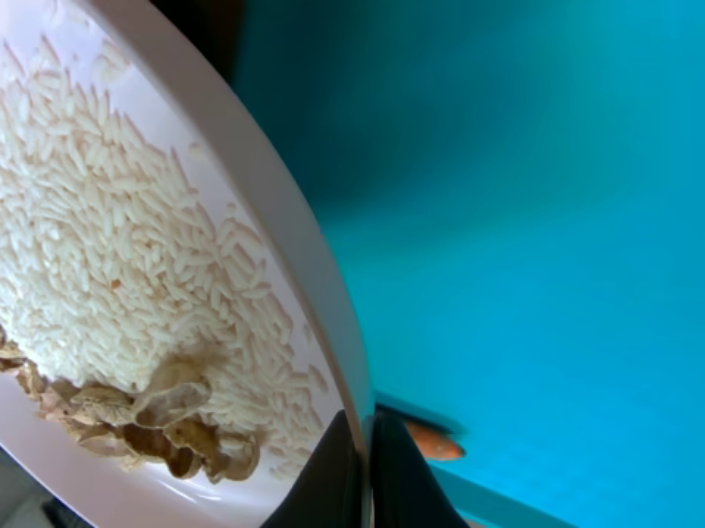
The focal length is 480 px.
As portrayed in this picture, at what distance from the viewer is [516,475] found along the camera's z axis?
26.7cm

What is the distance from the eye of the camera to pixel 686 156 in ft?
0.503

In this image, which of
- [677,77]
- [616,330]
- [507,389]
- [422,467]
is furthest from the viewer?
[507,389]

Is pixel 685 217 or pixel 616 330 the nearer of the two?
pixel 685 217

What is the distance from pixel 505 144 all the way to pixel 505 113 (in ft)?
0.036

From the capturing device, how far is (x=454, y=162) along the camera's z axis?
175 mm

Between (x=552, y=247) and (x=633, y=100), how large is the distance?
0.059 meters

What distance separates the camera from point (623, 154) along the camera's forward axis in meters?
0.158

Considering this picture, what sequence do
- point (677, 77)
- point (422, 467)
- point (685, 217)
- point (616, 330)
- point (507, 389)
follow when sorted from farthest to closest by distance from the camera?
point (507, 389) > point (616, 330) > point (685, 217) > point (677, 77) > point (422, 467)

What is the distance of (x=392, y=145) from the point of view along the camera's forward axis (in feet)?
0.580

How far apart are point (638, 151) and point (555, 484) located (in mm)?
195

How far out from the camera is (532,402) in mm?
232

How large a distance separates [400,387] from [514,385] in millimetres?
58

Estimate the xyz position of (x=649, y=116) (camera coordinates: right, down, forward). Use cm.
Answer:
(9.6, -4.8, 15.0)

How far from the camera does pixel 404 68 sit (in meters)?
0.161

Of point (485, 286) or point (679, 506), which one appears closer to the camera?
point (485, 286)

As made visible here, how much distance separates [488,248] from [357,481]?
5.32 inches

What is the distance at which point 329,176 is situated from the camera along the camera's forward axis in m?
0.190

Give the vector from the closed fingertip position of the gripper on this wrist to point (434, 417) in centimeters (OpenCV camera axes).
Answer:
(4.2, 4.9, 16.1)

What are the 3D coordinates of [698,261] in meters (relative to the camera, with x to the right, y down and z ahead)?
(0.129, -0.001, 0.172)

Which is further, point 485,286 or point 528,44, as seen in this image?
point 485,286

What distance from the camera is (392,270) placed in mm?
208

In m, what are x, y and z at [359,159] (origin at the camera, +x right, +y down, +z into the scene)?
(0.003, -0.040, 0.183)

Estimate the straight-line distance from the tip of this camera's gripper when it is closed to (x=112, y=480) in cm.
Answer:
11.0

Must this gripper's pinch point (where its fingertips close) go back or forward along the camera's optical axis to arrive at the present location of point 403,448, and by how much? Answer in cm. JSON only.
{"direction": "back", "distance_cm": 2.0}

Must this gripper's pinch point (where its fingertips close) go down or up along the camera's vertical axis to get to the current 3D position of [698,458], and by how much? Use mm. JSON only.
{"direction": "down", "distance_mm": 62}
